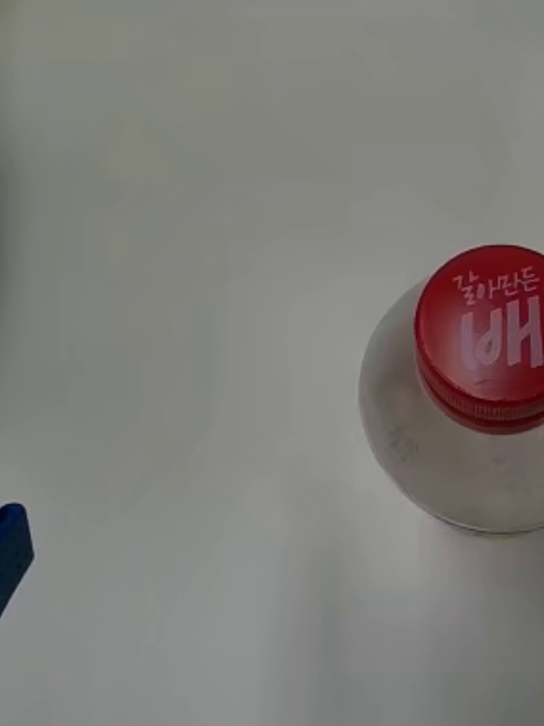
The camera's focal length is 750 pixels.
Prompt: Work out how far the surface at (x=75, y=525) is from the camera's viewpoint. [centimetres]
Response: 36.6 cm

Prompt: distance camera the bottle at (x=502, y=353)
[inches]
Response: 4.9 in

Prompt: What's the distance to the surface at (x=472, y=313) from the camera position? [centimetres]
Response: 12.8 cm

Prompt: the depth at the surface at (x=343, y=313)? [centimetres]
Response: 35.3 cm

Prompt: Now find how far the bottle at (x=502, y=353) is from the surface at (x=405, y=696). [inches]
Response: 9.1 in

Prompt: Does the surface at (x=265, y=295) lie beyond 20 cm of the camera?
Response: yes

